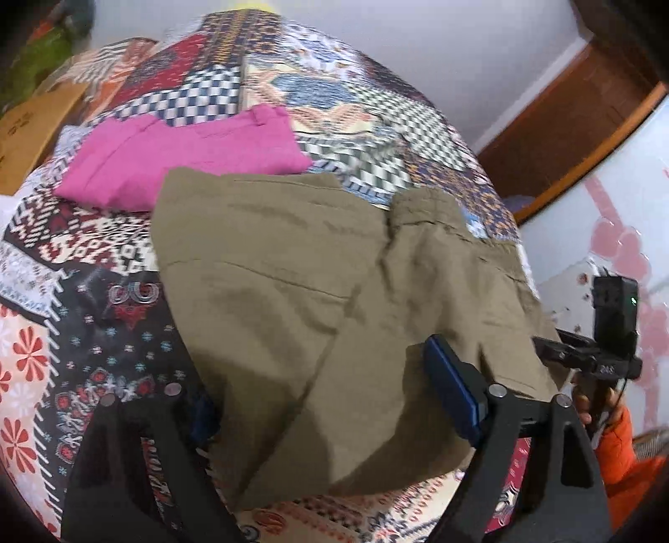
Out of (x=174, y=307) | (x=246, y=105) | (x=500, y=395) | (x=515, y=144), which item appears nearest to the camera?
(x=500, y=395)

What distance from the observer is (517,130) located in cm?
154.3

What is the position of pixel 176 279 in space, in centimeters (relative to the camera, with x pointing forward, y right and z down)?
(10.1, -7.3, 0.5)

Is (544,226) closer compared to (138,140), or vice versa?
(138,140)

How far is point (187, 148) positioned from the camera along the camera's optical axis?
0.205m

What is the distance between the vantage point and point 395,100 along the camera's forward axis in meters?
0.443

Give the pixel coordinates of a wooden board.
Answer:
[29, 125]

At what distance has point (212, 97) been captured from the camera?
258mm

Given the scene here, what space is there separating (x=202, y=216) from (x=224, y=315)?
0.053m

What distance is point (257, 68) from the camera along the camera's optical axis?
0.941ft

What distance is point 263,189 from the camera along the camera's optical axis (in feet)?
0.461

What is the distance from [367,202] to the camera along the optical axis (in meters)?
0.182

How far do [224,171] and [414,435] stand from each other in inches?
8.72

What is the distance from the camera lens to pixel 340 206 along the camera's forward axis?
16.5 cm

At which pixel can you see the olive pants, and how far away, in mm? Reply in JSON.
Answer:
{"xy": [300, 283], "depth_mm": 123}

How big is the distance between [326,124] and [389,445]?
1.054 ft

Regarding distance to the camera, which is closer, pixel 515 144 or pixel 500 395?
pixel 500 395

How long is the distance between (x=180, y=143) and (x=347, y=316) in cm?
24.4

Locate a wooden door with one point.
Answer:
[564,125]

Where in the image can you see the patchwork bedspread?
(84,292)

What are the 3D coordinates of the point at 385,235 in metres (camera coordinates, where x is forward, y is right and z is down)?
(0.169, 0.034, -0.023)
